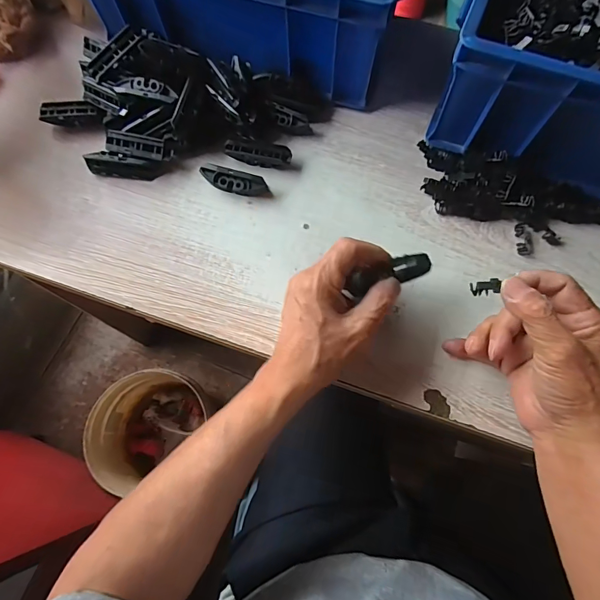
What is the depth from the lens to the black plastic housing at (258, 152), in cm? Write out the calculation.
Edge pixels: (224, 148), (292, 158)
Real size parallel to the image plane ≈ 7.3 cm
Size in pixels = √((292 - 224)² + (158 - 148)²) = 69 px
Focal length ≈ 390 px
Depth = focal length × real size / size in pixels = 390 × 7.3 / 69 = 41.3 cm
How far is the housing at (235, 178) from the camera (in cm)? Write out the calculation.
Edge pixels: (200, 173), (270, 191)
Real size parallel to the image plane ≈ 7.4 cm
Size in pixels = √((270 - 200)² + (191 - 173)²) = 72 px
Depth = focal length × real size / size in pixels = 390 × 7.4 / 72 = 40.1 cm
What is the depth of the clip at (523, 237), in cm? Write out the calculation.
Edge pixels: (521, 222), (526, 256)
Real size parallel to the image plane ≈ 3.4 cm
Size in pixels = √((526 - 521)² + (256 - 222)²) = 34 px
Depth = focal length × real size / size in pixels = 390 × 3.4 / 34 = 39.0 cm
